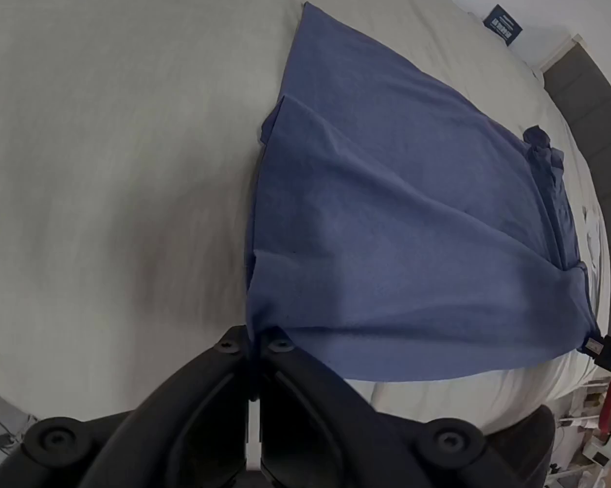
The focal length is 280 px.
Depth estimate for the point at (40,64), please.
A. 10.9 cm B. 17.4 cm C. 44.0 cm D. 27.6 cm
A

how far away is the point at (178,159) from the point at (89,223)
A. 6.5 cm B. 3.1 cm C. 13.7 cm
A

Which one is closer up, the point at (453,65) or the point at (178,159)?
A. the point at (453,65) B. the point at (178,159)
B

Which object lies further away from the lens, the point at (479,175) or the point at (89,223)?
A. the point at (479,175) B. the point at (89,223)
A

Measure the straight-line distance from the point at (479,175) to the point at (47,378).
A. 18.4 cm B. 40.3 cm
B

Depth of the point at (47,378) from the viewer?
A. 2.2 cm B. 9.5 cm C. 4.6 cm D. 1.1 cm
B

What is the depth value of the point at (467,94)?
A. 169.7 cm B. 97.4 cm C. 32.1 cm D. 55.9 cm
C

